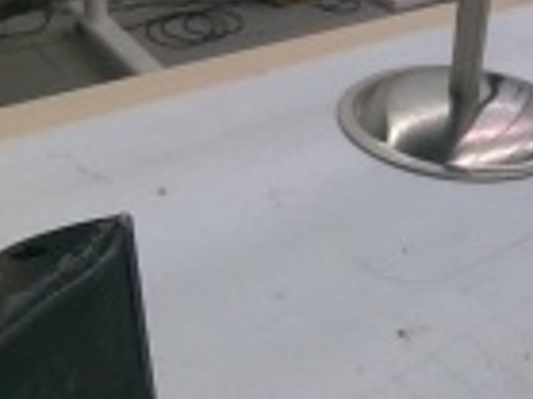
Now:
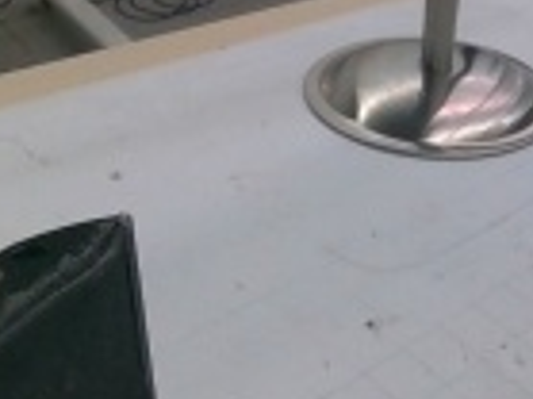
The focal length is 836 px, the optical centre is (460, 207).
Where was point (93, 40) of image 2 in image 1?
[125, 66]
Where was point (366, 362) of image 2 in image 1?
[397, 368]
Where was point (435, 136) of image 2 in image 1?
[462, 159]
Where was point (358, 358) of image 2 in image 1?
[390, 364]
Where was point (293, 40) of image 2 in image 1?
[327, 67]
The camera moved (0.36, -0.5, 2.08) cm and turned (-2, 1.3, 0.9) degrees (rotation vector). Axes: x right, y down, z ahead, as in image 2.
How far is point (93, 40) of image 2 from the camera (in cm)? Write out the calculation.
Same point in image 1: (125, 66)
Lens distortion: small
Without the rotation = (125, 66) rotated by (2, -1.3, -0.9) degrees = (98, 40)
Parallax in x = 98 − 93 = 5 px, too small to triangulate
Estimated depth ≈ 182.6 cm
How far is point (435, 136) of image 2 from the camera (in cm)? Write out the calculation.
Same point in image 1: (462, 159)
Lens distortion: small
Without the rotation = (462, 159) rotated by (2, -1.3, -0.9) degrees = (442, 130)
Parallax in x = 442 − 435 = 7 px, too small to triangulate
Estimated depth ≈ 44.6 cm
